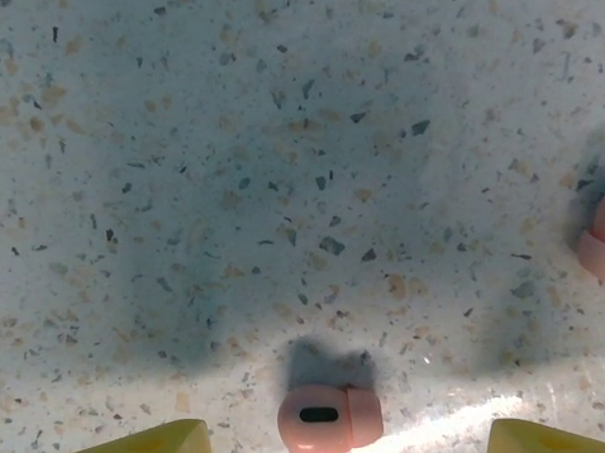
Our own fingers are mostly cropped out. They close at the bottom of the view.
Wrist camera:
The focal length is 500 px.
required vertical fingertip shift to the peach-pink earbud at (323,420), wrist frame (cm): 0.2 up
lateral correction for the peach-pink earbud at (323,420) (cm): 0.5 left
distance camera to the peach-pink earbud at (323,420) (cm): 9.6
